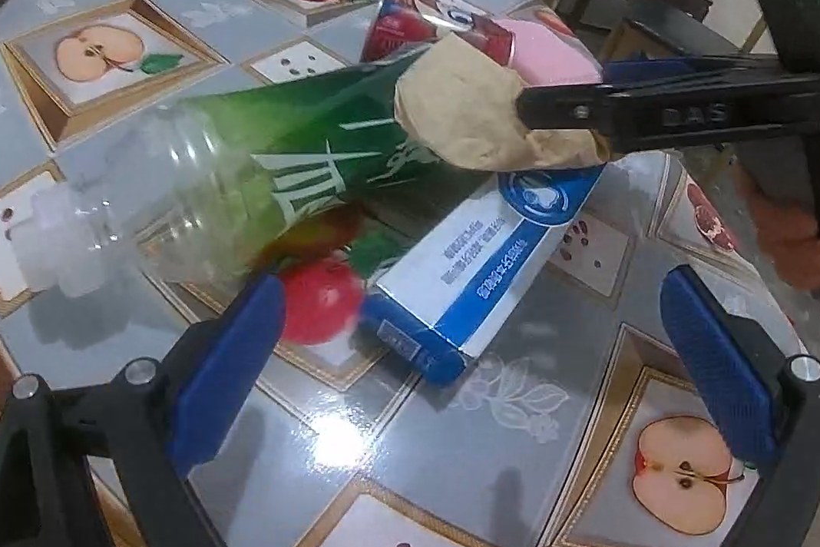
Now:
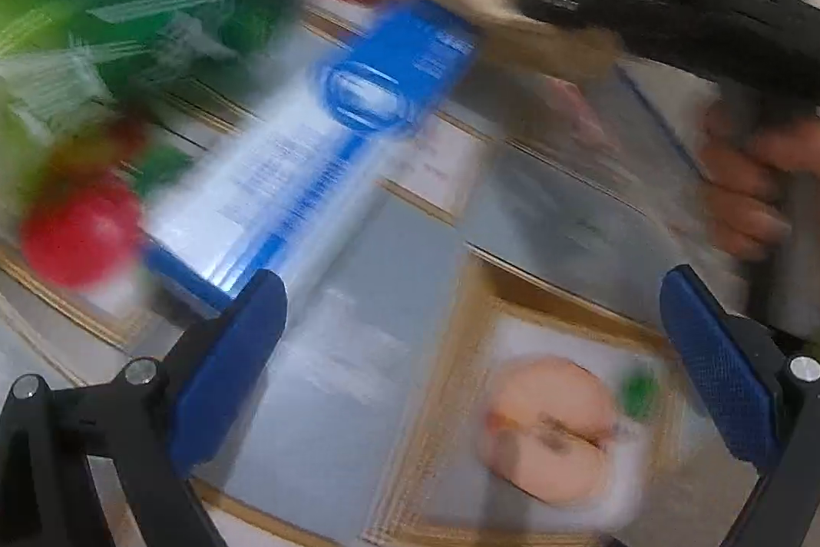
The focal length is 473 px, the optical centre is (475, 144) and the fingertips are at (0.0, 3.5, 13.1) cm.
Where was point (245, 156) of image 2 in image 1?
[449, 244]
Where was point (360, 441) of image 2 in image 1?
[536, 473]
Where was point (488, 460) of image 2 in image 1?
[636, 495]
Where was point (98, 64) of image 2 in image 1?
[338, 164]
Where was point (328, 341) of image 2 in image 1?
[512, 390]
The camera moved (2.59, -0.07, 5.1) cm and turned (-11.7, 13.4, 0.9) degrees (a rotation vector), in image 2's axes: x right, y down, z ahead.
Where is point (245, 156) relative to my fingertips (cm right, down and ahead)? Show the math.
In image 1: (449, 244)
Lens distortion: too large to triangulate
Depth ≈ 13.9 cm
Right of the camera ≈ -7.4 cm
Down from the camera ≈ 0.4 cm
From the fingertips = (right, down, depth) − fingertips = (-7.4, 0.4, 13.9) − (0.0, 3.5, 13.1) = (-7.4, -3.1, 0.8) cm
Between the fingers? no
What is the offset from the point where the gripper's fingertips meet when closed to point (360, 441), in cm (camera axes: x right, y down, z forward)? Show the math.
In image 1: (536, 473)
Lens distortion: too large to triangulate
Depth ≈ 13.1 cm
Right of the camera ≈ -3.8 cm
Down from the camera ≈ 9.8 cm
From the fingertips = (right, down, depth) − fingertips = (-3.8, 9.8, 13.1) − (0.0, 3.5, 13.1) = (-3.8, 6.3, 0.0) cm
Between the fingers? no
